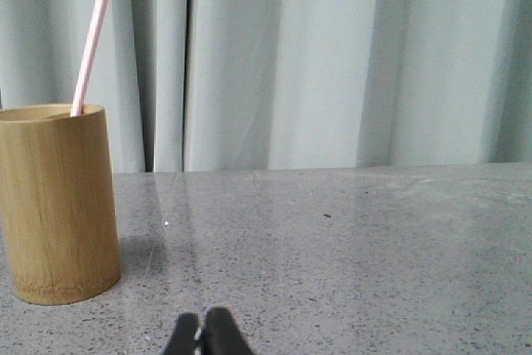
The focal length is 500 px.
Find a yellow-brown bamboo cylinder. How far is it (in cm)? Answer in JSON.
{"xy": [51, 201], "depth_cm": 32.6}
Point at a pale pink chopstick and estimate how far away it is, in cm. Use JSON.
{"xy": [88, 51], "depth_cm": 38.3}
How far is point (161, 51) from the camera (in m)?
0.65
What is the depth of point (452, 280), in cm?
37.1
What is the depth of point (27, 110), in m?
0.38
